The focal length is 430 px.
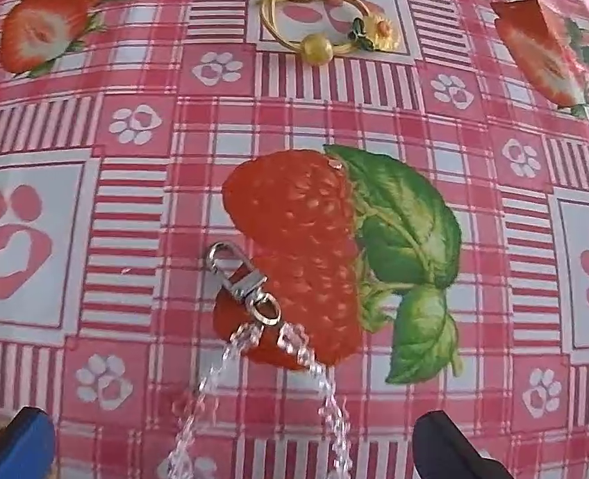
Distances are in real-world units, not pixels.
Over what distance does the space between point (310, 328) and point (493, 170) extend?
0.321ft

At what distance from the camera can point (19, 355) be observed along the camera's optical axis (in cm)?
12.0

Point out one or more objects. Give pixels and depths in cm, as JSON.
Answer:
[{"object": "tabletop", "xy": [469, 92], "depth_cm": 17.0}]

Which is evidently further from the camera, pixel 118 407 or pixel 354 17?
pixel 354 17

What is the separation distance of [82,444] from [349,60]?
177 mm

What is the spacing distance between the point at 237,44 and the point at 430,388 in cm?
15.1

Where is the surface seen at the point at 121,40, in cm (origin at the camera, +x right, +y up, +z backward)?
(-7.2, 8.9, -16.3)

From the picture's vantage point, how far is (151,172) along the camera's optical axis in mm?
145

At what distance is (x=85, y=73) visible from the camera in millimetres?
156

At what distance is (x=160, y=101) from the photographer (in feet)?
0.507

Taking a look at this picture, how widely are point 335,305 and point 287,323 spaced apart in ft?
0.054

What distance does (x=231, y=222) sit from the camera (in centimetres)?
14.2

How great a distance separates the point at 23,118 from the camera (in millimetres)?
148

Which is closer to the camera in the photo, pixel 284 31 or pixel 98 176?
pixel 98 176

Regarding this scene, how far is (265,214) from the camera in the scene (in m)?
0.144

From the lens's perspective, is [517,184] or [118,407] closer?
[118,407]

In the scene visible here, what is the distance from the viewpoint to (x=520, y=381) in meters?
0.135

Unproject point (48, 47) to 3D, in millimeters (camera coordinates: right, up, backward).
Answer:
(-109, 93, -161)
